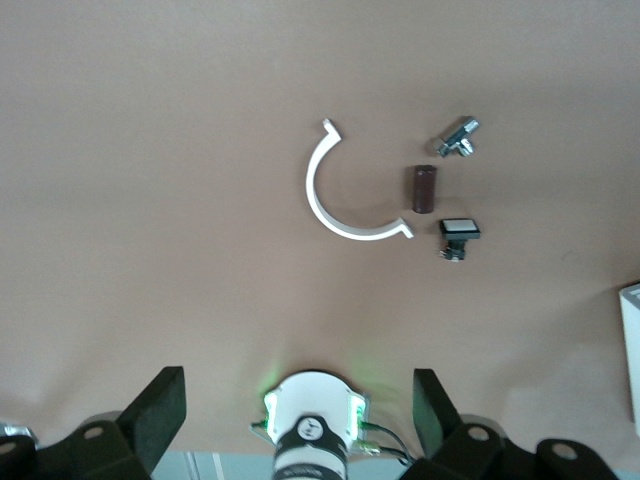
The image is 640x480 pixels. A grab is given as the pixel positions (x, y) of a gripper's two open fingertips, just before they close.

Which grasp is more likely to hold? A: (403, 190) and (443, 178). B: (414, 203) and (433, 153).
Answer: A

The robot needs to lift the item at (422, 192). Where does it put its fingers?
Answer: [[405, 189], [440, 187]]

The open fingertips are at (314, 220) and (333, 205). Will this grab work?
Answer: Yes

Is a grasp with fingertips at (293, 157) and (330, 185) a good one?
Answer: Yes

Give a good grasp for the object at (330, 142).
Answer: [[314, 218], [331, 206]]

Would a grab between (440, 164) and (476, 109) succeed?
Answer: Yes

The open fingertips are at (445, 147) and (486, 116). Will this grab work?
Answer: No

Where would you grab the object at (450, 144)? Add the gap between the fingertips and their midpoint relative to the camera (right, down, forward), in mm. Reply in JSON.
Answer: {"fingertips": [[446, 122], [470, 157]], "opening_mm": 59, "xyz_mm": [177, -135, 505]}

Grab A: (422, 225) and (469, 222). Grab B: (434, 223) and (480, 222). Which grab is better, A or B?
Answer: B

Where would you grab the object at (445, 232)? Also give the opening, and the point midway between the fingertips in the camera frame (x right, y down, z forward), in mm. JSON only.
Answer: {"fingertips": [[432, 238], [483, 214]], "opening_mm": 78, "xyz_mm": [193, -25, 559]}

